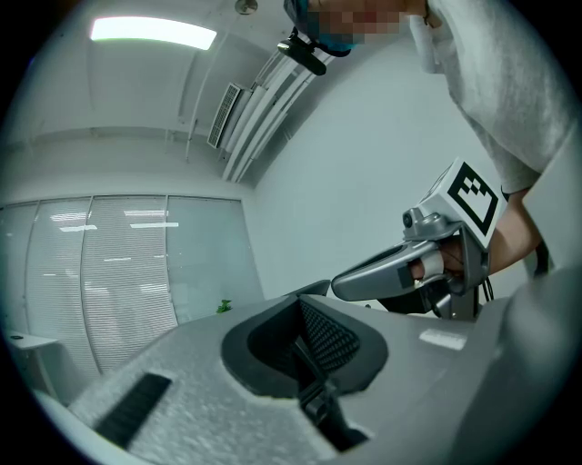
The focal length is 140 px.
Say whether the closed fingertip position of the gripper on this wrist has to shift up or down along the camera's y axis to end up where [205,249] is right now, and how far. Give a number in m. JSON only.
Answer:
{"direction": "down", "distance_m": 0.110}

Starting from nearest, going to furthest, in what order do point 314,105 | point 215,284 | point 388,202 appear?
point 388,202 → point 314,105 → point 215,284

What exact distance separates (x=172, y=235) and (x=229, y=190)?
2.420 feet

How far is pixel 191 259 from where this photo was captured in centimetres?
101.1

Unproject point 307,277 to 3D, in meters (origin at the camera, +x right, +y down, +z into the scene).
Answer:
(0.111, 0.368, 1.047)

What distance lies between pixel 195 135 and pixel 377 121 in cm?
197.7

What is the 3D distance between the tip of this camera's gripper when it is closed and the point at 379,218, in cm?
70.6

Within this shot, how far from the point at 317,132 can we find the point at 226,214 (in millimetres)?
1096

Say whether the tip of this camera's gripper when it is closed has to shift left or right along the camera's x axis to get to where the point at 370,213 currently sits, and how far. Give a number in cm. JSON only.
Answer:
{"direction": "right", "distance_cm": 40.7}

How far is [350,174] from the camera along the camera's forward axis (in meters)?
0.744

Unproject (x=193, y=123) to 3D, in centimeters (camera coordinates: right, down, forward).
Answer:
(-110.8, -118.6, 107.6)

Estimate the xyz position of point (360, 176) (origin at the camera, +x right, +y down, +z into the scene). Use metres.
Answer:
(0.377, -0.308, 0.701)

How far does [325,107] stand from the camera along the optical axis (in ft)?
2.611

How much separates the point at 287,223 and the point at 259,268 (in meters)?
0.534

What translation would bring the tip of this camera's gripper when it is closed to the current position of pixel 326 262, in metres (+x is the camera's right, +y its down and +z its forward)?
(0.218, 0.158, 0.797)

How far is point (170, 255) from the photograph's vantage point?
91.9 centimetres

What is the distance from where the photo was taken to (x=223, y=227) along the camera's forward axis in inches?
48.48

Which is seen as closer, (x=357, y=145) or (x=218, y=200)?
(x=357, y=145)

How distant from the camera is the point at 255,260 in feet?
4.315

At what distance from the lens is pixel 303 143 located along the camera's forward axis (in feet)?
3.228

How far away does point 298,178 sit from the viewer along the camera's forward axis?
41.45 inches

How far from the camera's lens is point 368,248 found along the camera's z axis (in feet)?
2.293

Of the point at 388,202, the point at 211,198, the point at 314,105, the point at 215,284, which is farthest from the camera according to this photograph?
the point at 211,198

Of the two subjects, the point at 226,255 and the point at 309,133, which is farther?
the point at 226,255

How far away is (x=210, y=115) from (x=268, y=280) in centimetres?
203.6

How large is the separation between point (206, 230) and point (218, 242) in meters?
0.157

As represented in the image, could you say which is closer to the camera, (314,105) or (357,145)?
(357,145)
